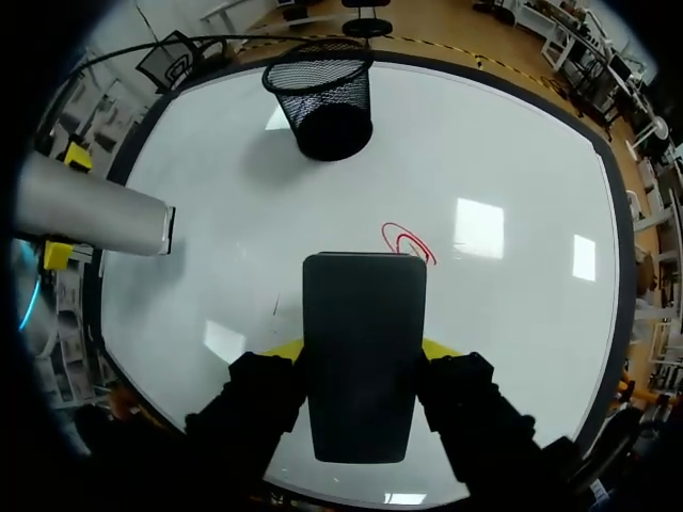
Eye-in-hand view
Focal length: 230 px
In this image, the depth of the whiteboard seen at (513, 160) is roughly 195 mm.
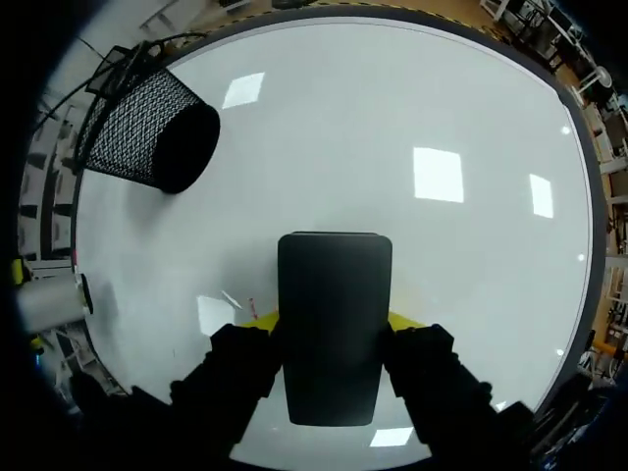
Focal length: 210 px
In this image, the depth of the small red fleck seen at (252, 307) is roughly 123 mm.
